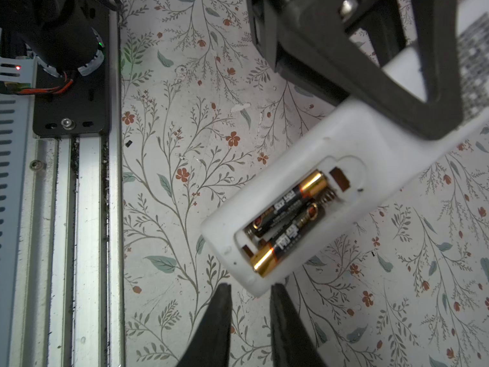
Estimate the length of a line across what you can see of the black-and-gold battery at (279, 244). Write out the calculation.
Actual size ≈ 4.3 cm
Opposite edges: (254, 271), (319, 204)
Size in pixels = √((319 − 254)² + (271 − 204)²) = 93 px
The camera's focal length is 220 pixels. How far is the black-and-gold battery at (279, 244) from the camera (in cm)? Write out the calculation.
Depth = focal length × actual size ÷ size in pixels = 220 × 4.3 ÷ 93 = 10.2 cm
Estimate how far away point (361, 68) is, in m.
0.084
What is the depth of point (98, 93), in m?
0.251
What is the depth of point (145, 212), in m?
0.241
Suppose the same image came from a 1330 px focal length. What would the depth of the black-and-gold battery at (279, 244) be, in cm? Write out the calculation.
Depth = focal length × actual size ÷ size in pixels = 1330 × 4.3 ÷ 93 = 61.5 cm
